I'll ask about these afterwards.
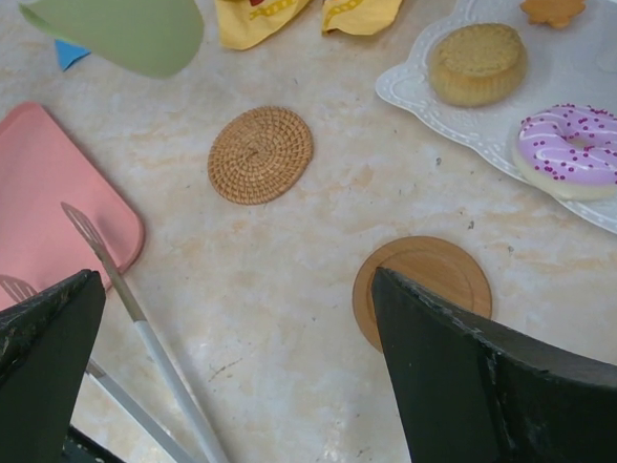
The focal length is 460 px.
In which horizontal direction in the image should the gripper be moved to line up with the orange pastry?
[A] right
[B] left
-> A
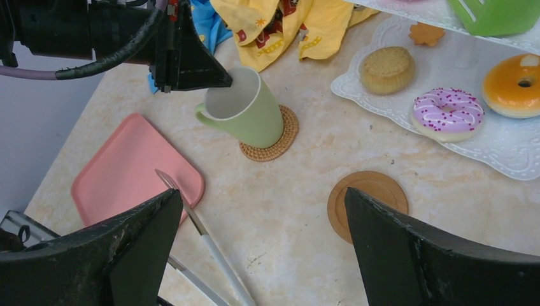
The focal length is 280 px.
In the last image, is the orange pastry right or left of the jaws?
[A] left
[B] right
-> B
